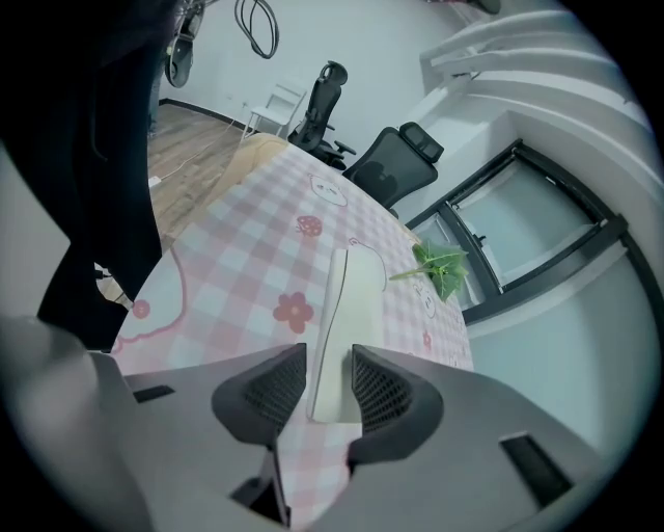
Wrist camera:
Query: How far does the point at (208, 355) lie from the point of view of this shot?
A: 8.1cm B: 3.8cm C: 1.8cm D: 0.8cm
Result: A
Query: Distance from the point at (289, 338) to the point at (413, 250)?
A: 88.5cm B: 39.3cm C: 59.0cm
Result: B
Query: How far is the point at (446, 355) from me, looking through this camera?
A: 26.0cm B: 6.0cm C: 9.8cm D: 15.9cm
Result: A
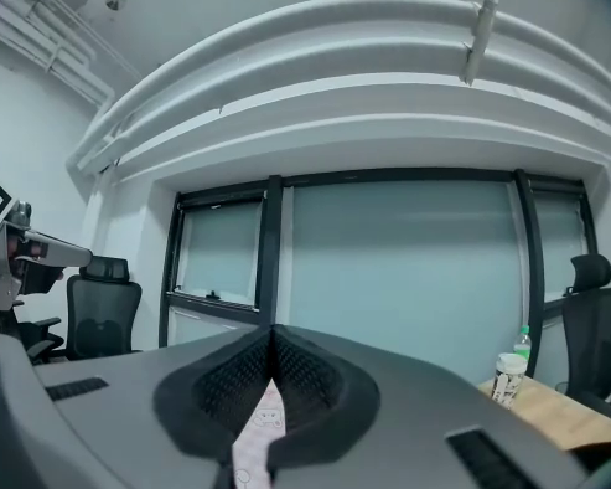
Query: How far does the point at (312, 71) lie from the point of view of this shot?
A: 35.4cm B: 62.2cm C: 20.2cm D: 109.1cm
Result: B
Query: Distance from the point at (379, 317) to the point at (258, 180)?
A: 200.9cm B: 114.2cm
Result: B
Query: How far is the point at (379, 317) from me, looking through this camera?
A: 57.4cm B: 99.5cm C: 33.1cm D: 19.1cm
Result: B
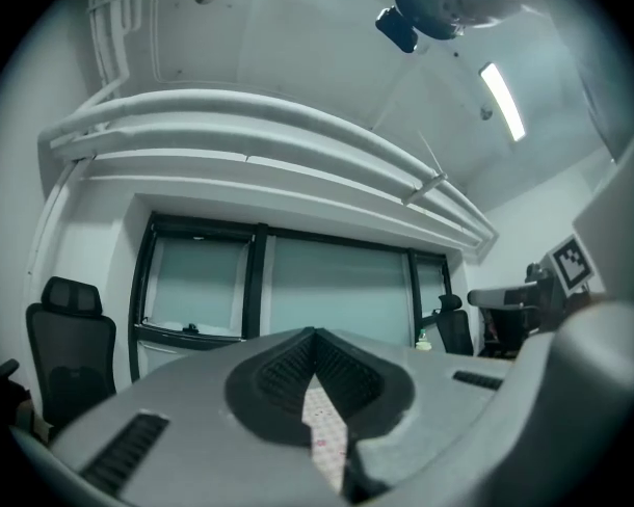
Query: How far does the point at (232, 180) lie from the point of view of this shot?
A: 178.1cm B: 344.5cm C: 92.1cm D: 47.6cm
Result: C
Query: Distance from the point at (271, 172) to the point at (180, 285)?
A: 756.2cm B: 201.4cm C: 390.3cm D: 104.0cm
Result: D
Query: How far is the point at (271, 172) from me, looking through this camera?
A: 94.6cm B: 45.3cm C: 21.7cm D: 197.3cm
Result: A
